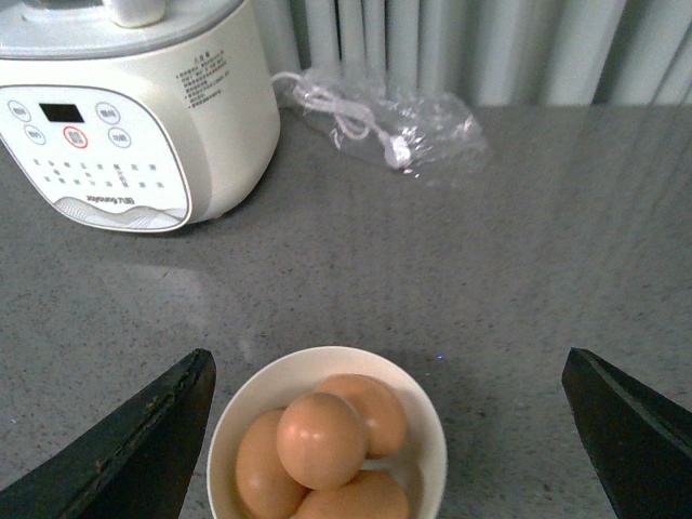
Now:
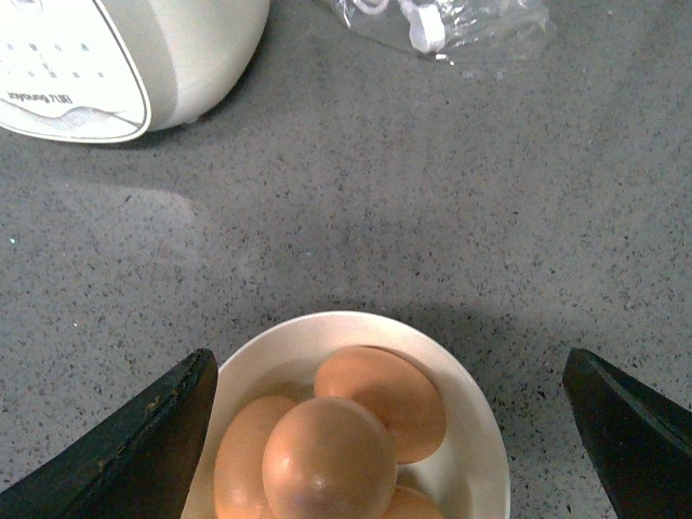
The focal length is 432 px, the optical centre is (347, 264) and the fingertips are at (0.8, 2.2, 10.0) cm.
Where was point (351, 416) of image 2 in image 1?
[338, 401]
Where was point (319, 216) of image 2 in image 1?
[315, 287]
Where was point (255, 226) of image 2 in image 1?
[265, 295]
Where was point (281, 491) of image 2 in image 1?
[290, 449]
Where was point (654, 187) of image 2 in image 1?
[565, 265]
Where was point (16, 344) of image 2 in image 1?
[74, 383]
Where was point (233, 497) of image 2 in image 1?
[251, 483]
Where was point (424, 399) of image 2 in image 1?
[390, 408]
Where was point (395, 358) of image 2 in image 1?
[370, 381]
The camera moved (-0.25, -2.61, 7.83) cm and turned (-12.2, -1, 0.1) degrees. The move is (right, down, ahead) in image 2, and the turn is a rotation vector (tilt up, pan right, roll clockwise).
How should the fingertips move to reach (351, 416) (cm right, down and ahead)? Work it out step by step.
Same point in image 1: (338, 401)
Lens distortion: small
With the camera's turn undone = (338, 401) rotated by (12.2, 1, -0.1) degrees = (346, 305)
Shift in y = 305 - 416 = -111 px
Pixels from centre = 305 - 264 = 41 px
Depth = (focal length * move down - pixels from centre * move ahead) / shift = (432 * (-2.61) - 41 * 7.83) / (-111) = (-1127.52 - 321.03) / (-111) = -1448.55 / (-111) = 13.0 cm
Right of the camera = (x - centre x) * depth / focal length = (351 - 347) * 13.0 / 432 = 0.1 cm
Down from the camera = (y - centre y) * depth / focal length = (416 - 264) * 13.0 / 432 = 4.6 cm
From the fingertips = (right, down, depth) - fingertips = (0.1, 4.6, 13.0) - (0.8, 2.2, 10.0) = (-0.7, 2.4, 3.0) cm
Between the fingers? no
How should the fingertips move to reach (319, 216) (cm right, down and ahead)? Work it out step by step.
Same point in image 1: (315, 287)
Lens distortion: small
With the camera's turn undone = (315, 287) rotated by (12.2, 1, -0.1) degrees = (322, 194)
Shift in y = 194 - 216 = -22 px
Pixels from centre = 194 - 264 = -70 px
Depth = (focal length * move down - pixels from centre * move ahead) / shift = (432 * (-2.61) - (-70) * 7.83) / (-22) = (-1127.52 - (-548.1)) / (-22) = -579.42 / (-22) = 26.3 cm
Right of the camera = (x - centre x) * depth / focal length = (319 - 347) * 26.3 / 432 = -1.7 cm
Down from the camera = (y - centre y) * depth / focal length = (216 - 264) * 26.3 / 432 = -2.9 cm
From the fingertips = (right, down, depth) - fingertips = (-1.7, -2.9, 26.3) - (0.8, 2.2, 10.0) = (-2.5, -5.1, 16.3) cm
Between the fingers? no
